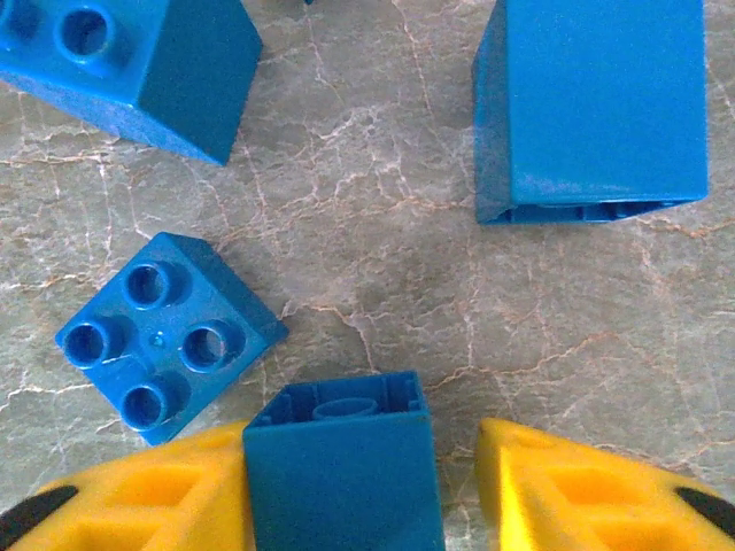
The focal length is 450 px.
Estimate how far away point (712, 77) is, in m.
0.102
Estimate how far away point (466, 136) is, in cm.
10.5
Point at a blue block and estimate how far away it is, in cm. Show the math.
Position in the image: (340, 450)
Edges: (248, 480), (434, 459)
Span in the image = √((434 - 248)² + (480 - 459)²) = 187 px
Physical span ≈ 3.1 cm
Distance = focal length × physical span / span in the image = 450 × 3.1 / 187 = 7.5 cm
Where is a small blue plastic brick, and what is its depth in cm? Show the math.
Position in the image: (175, 326)
Edges: (114, 277), (221, 391)
Span in the image = √((221 - 114)² + (391 - 277)²) = 156 px
Physical span ≈ 3.1 cm
Distance = focal length × physical span / span in the image = 450 × 3.1 / 156 = 8.9 cm
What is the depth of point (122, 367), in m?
0.088
